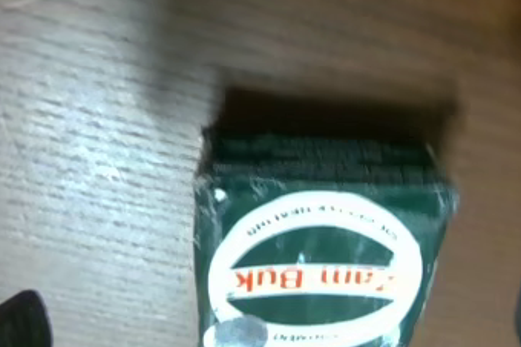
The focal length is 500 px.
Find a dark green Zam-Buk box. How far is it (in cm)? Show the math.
Pixel: (327, 198)
Endpoints: (197, 224), (443, 232)
Size in pixels = √((443 − 197)² + (232 − 224)²) = 246 px
Actual size ≈ 5.9 cm
Depth = focal length × actual size ÷ size in pixels = 500 × 5.9 ÷ 246 = 12.0 cm
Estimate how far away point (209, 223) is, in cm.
11.6
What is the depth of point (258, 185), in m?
0.112
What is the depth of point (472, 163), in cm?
14.4
